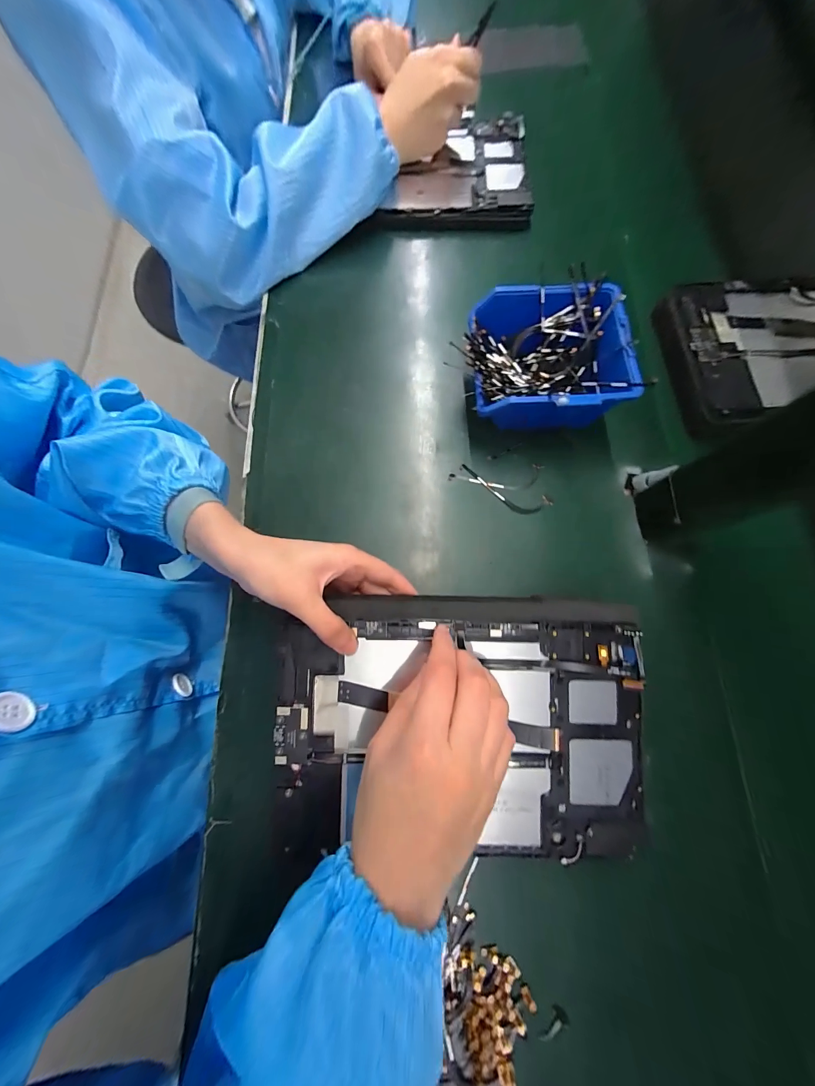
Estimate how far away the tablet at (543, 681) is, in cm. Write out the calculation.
Endpoints: (272, 733), (641, 733)
Actual size ≈ 24.2 cm
Size in pixels = 641 - 272 = 369 px
Focal length ≈ 350 px
Distance from the camera = focal length * actual size / size in pixels = 350 * 24.2 / 369 = 23.0 cm
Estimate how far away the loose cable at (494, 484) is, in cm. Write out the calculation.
Endpoints: (448, 477), (537, 480)
Actual size ≈ 8.1 cm
Size in pixels = sqrt((537 - 448)^2 + (480 - 477)^2) = 89 px
Distance from the camera = focal length * actual size / size in pixels = 350 * 8.1 / 89 = 31.9 cm
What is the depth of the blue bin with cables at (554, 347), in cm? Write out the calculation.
Endpoints: (466, 356), (636, 356)
Actual size ≈ 15.0 cm
Size in pixels = 636 - 466 = 170 px
Distance from the camera = focal length * actual size / size in pixels = 350 * 15.0 / 170 = 30.9 cm
